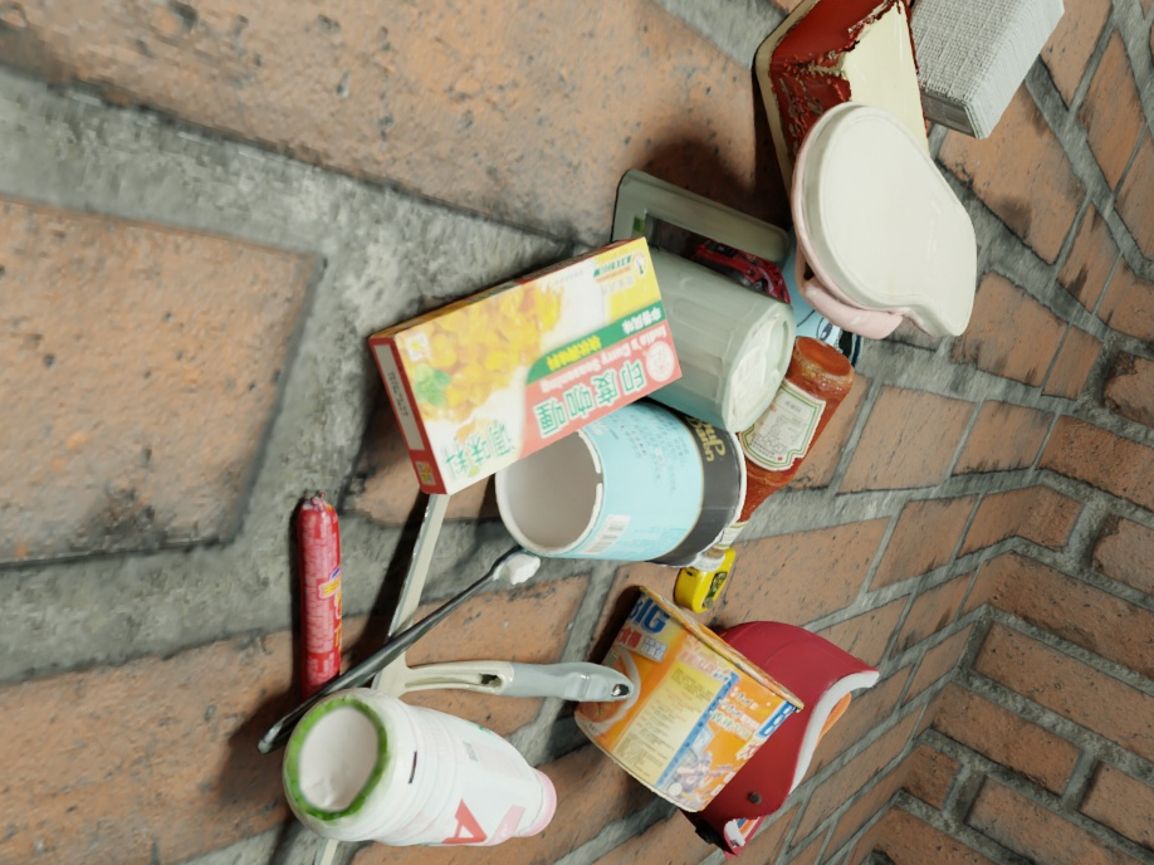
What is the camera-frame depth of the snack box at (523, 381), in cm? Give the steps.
Opposite edges: (395, 417), (665, 310)
Actual size across the line of sight ~ 14.0 cm
Size in pixels = sqrt((665 - 395)**2 + (417 - 310)**2) = 290 px
Focal length ~ 1150 px
Depth = focal length * actual size / size in pixels = 1150 * 14.0 / 290 = 55.5 cm
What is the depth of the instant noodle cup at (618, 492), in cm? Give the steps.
Opposite edges: (495, 475), (745, 491)
Actual size across the line of sight ~ 14.4 cm
Size in pixels = sqrt((745 - 495)**2 + (491 - 475)**2) = 251 px
Depth = focal length * actual size / size in pixels = 1150 * 14.4 / 251 = 66.0 cm
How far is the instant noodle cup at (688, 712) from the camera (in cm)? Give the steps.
Opposite edges: (640, 587), (800, 710)
Actual size across the line of sight ~ 15.1 cm
Size in pixels = sqrt((800 - 640)**2 + (710 - 587)**2) = 202 px
Depth = focal length * actual size / size in pixels = 1150 * 15.1 / 202 = 86.0 cm
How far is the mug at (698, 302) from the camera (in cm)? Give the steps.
Opposite edges: (631, 170), (745, 429)
Actual size across the line of sight ~ 15.8 cm
Size in pixels = sqrt((745 - 631)**2 + (429 - 170)**2) = 283 px
Depth = focal length * actual size / size in pixels = 1150 * 15.8 / 283 = 64.2 cm
